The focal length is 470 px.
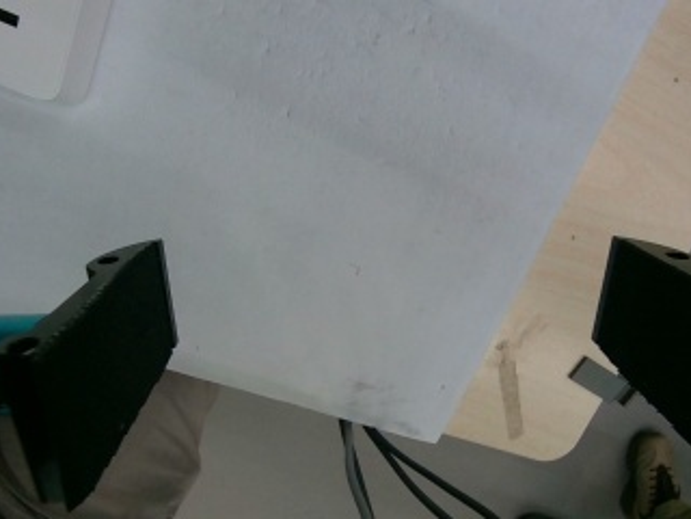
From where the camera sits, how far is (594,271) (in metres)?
0.326

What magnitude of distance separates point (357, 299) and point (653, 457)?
123.2 cm

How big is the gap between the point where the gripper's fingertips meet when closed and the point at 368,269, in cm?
17.3

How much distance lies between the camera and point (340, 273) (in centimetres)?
28.3

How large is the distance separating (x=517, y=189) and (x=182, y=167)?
0.194 meters

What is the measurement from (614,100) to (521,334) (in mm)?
160

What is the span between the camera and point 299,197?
0.879 feet

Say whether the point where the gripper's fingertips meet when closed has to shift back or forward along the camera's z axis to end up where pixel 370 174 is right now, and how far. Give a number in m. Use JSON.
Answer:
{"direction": "forward", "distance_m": 0.156}

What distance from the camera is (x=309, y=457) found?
41.70 inches

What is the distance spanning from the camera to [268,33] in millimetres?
242

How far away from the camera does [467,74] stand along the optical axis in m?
0.260

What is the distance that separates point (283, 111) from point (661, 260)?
0.683 feet

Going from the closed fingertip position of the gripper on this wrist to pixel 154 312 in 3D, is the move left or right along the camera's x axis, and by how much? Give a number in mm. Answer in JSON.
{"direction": "left", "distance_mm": 45}

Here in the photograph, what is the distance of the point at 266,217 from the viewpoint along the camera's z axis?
0.881 feet

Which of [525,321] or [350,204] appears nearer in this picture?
[350,204]

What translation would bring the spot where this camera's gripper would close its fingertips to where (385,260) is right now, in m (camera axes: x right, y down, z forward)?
(0.017, -0.006, 0.172)

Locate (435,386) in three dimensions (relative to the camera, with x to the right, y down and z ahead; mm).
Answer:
(60, 84, 314)

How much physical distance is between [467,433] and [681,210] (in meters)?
0.215

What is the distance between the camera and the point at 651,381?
0.289ft

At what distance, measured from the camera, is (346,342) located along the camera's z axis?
0.973 feet

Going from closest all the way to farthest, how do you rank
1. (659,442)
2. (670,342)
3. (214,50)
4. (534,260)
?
(670,342), (214,50), (534,260), (659,442)

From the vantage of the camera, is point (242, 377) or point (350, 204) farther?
point (242, 377)

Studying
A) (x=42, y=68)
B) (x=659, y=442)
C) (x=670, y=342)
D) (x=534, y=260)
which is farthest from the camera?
(x=659, y=442)

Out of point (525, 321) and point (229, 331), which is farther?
point (525, 321)

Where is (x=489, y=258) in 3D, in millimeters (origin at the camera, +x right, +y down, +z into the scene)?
(89, -1, 293)

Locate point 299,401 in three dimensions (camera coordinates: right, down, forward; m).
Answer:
(-0.030, 0.092, 0.306)
